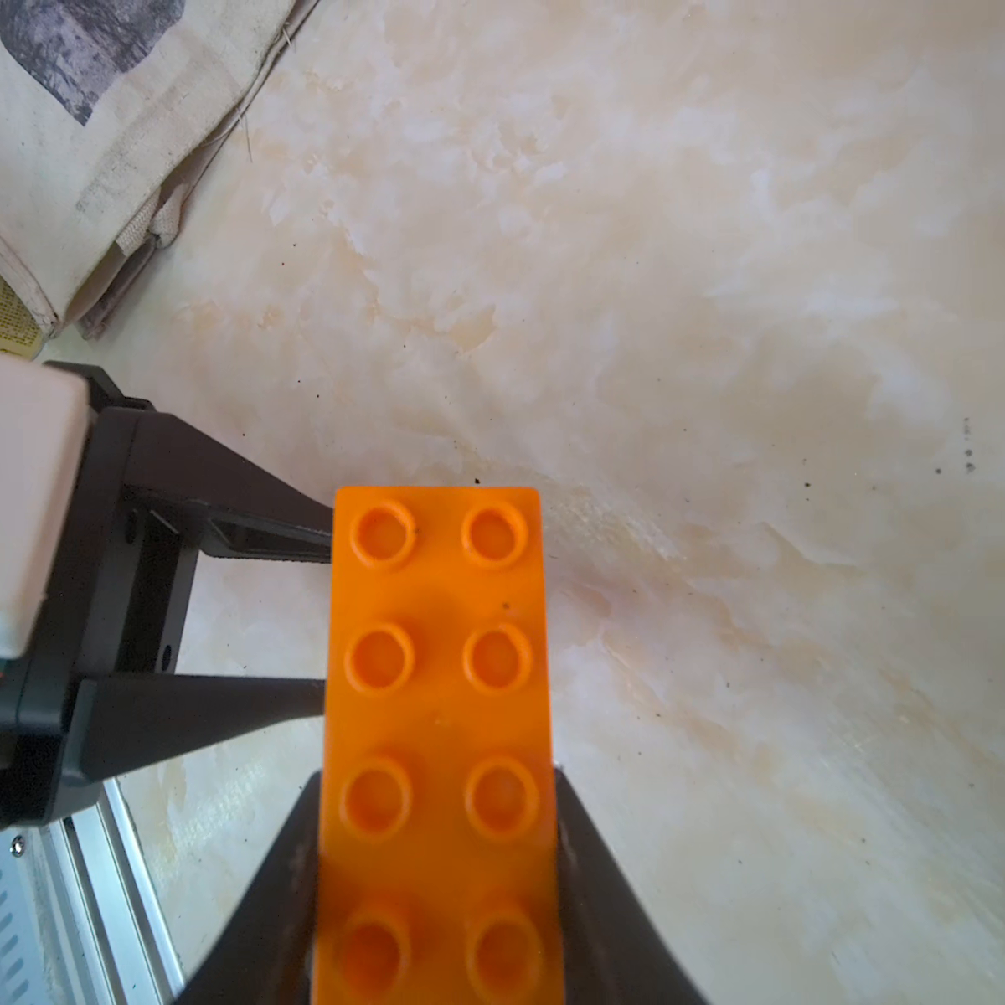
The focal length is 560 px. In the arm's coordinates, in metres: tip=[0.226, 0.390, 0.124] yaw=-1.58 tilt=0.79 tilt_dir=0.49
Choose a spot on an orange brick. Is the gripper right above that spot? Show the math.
Orange brick: at (439, 905)
Going straight down, the gripper lands at: (432, 805)
Offset right in the image: about 0.013 m
Offset up in the image: about -0.003 m
Image right, in the arm's axes = (cos(yaw), sin(yaw)) = (cos(-1.58), sin(-1.58)) = (-0.009, -1.000)
Image up, in the arm's axes = (-sin(yaw), cos(yaw)) = (1.000, -0.009)
Move = offset right * image right + offset up * image up = 0.013 * (-0.009, -1.000) + (-0.003) * (1.000, -0.009) = (-0.003, -0.013) m
New position = tip + move = (0.226, 0.390) + (-0.003, -0.013) = (0.223, 0.377) m
Distance to move = sqrt((-0.003)^2 + (-0.013)^2) = 0.013 m
Lined up (within 0.02 m)? 0.013 < 0.02, so yes
